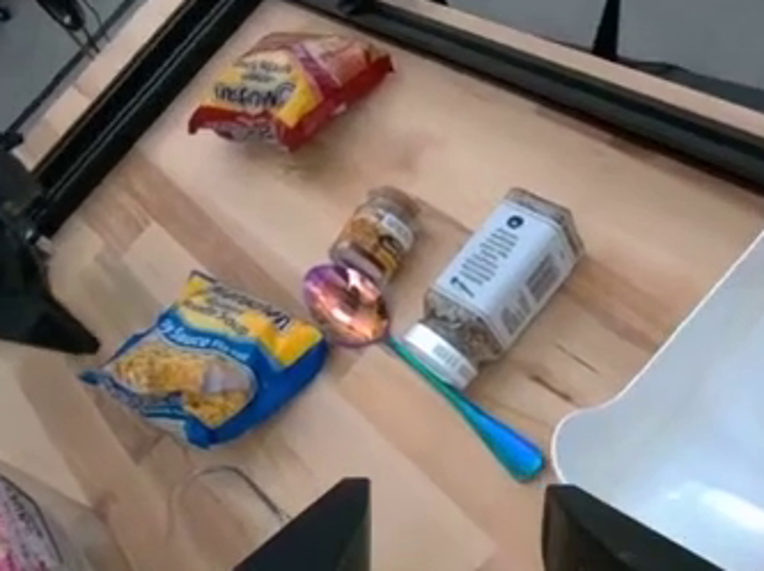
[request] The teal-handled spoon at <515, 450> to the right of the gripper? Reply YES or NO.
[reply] YES.
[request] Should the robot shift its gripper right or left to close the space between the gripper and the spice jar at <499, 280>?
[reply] Right.
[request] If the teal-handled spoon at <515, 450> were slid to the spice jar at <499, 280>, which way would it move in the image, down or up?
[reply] Up.
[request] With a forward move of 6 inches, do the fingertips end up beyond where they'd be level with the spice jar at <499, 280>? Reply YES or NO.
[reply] NO.
